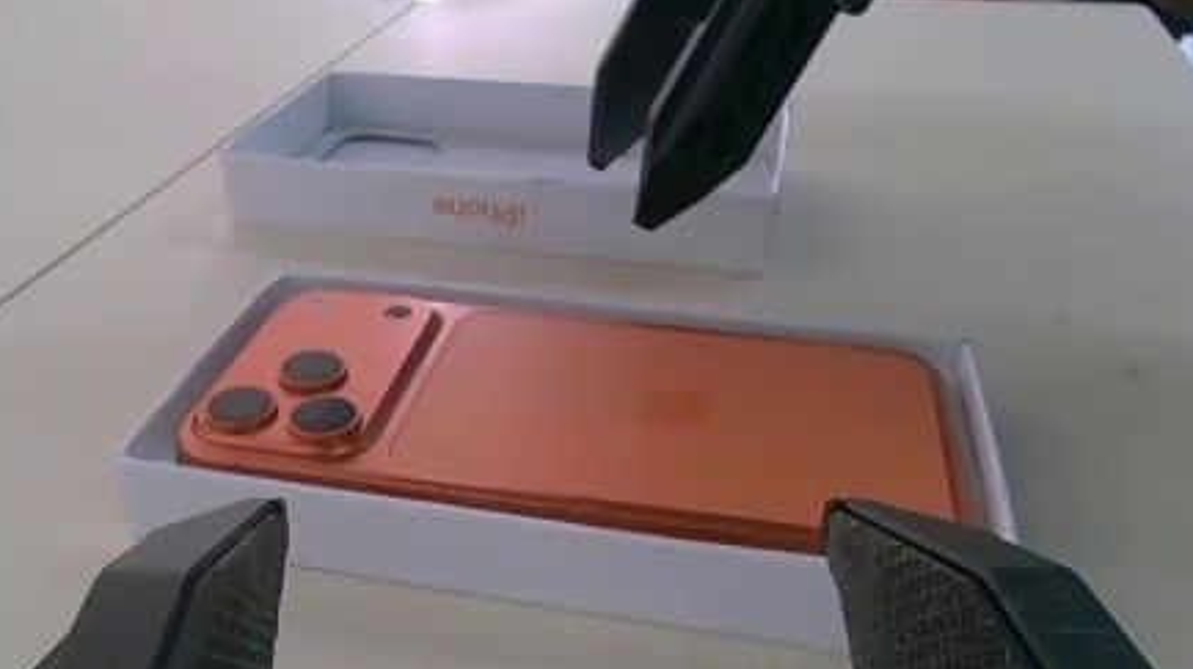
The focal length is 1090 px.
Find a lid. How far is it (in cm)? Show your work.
Location: (497, 183)
Endpoints: (237, 135), (778, 188)
Size in the image = √((778 − 237)² + (188 − 135)²) = 544 px
Real size ≈ 18.6 cm
Distance from the camera = focal length × real size / size in the image = 1090 × 18.6 / 544 = 37.3 cm
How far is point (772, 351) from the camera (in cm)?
25.7
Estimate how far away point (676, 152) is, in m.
0.270
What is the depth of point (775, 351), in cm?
25.7
